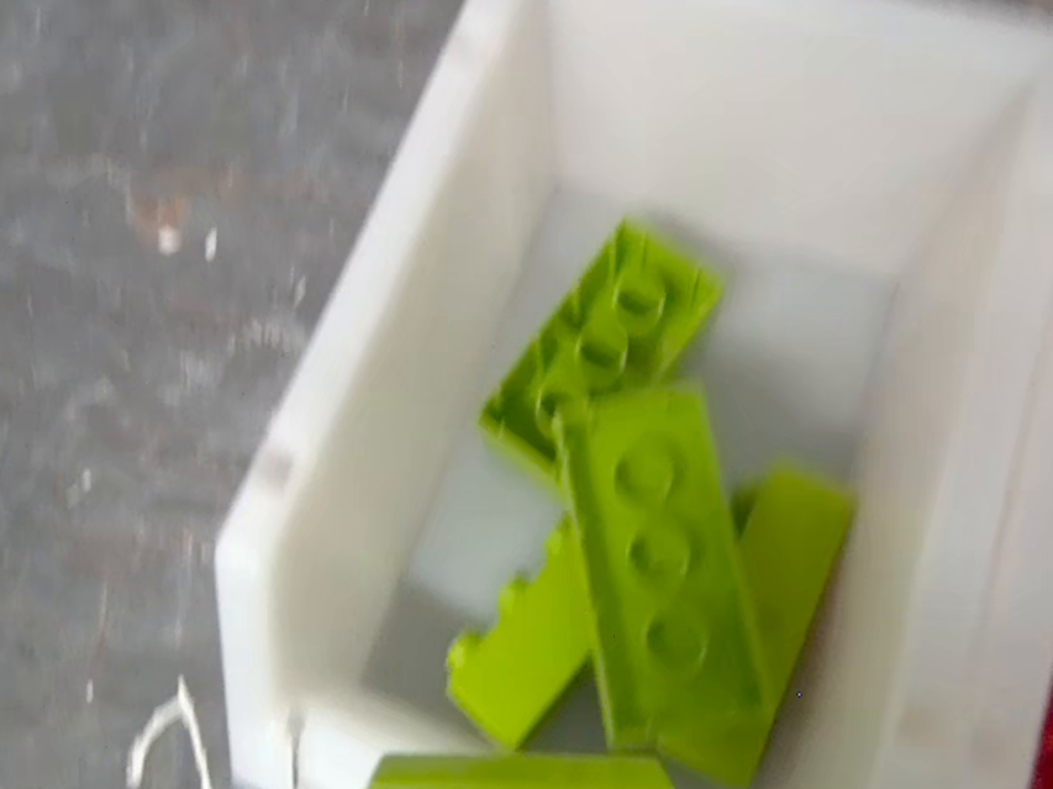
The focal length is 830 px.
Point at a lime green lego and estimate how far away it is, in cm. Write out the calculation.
Pixel: (636, 309)
Edges: (521, 461), (679, 253)
Span in pixels = √((679 - 521)² + (461 - 253)²) = 261 px
Real span ≈ 6.4 cm
Distance from the camera = focal length × real span / span in pixels = 830 × 6.4 / 261 = 20.4 cm
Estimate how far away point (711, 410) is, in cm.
22.0
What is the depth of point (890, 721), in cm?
12.4
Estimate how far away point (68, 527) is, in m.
0.233
